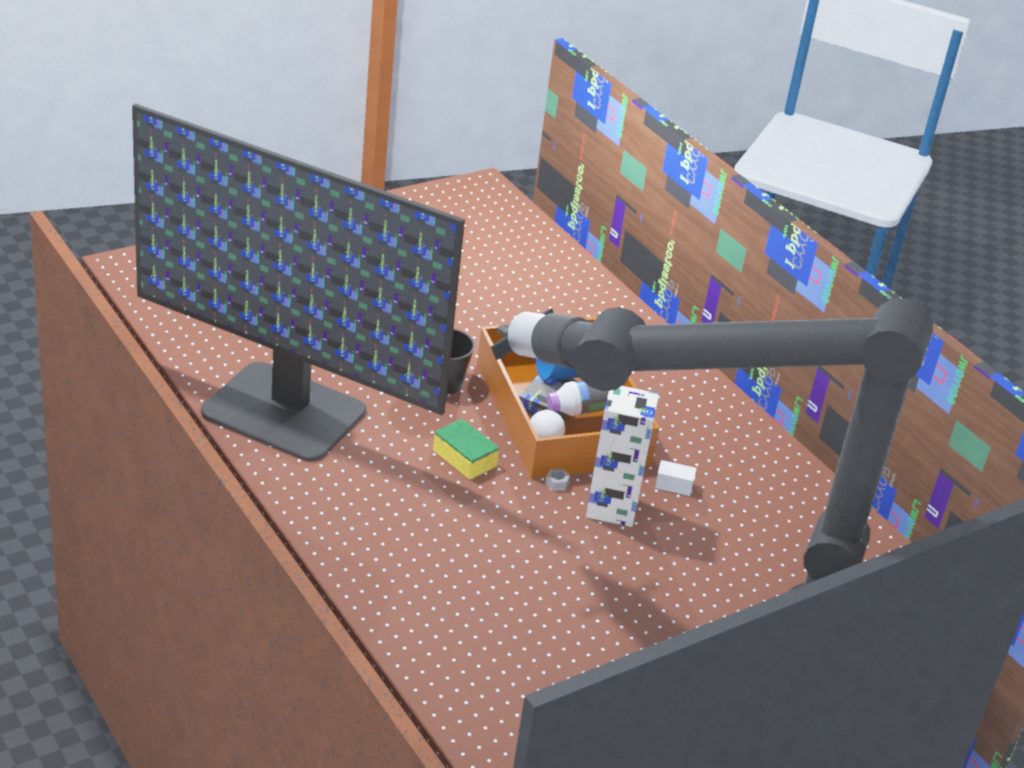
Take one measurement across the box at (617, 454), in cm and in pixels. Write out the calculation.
Real size ≈ 6.9 cm
Opposite edges: (598, 450), (645, 460)
Apparent size = √((645 - 598)² + (460 - 450)²) = 48 px
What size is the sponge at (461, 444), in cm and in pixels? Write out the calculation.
Real size ≈ 9.9 cm
Opposite edges: (441, 428), (491, 468)
Apparent size = √((491 - 441)² + (468 - 428)²) = 64 px
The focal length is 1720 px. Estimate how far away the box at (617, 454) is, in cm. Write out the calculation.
Depth = focal length × real size / apparent size = 1720 × 6.9 / 48 = 247.2 cm
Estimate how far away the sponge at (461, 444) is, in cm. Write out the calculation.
Depth = focal length × real size / apparent size = 1720 × 9.9 / 64 = 266.1 cm
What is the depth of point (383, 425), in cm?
270.0
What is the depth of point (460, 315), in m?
2.966
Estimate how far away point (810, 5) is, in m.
4.507
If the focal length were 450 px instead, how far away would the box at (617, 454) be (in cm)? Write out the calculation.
Depth = focal length × real size / apparent size = 450 × 6.9 / 48 = 64.7 cm
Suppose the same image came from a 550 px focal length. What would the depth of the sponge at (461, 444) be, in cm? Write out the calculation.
Depth = focal length × real size / apparent size = 550 × 9.9 / 64 = 85.1 cm
